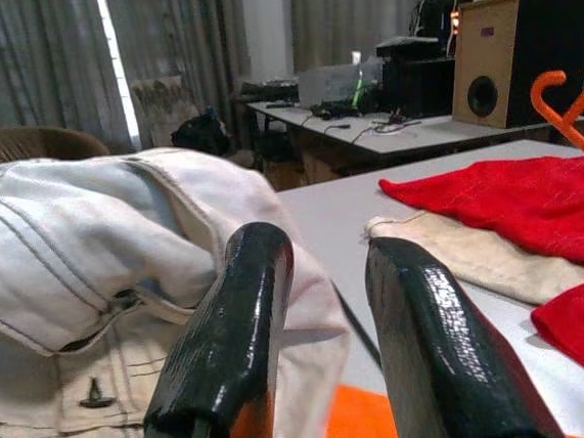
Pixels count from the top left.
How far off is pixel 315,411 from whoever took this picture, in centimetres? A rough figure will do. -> Around 23 cm
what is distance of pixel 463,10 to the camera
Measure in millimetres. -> Around 1120 mm
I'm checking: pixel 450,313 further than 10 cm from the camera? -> No
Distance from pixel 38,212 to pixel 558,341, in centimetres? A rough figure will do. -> Around 37 cm
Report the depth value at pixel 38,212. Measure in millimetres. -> Around 166 mm
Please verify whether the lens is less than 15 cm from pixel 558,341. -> No
